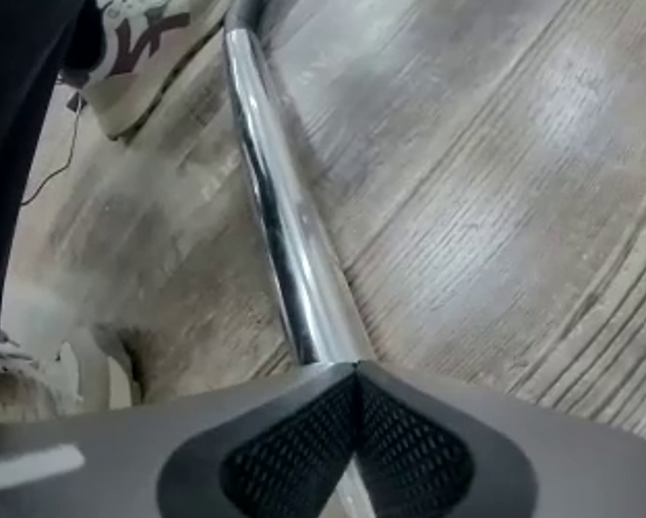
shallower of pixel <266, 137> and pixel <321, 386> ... pixel <321, 386>
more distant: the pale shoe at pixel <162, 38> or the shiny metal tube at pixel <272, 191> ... the pale shoe
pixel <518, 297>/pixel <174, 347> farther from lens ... pixel <174, 347>
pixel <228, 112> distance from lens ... 10.5 inches
